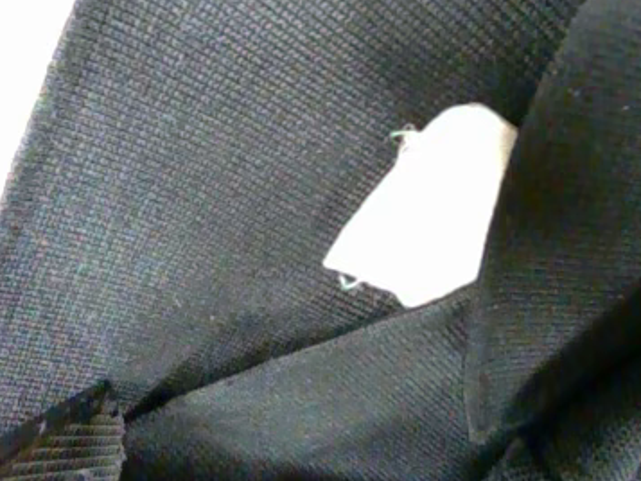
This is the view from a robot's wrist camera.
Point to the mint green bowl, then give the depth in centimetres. no mint green bowl visible
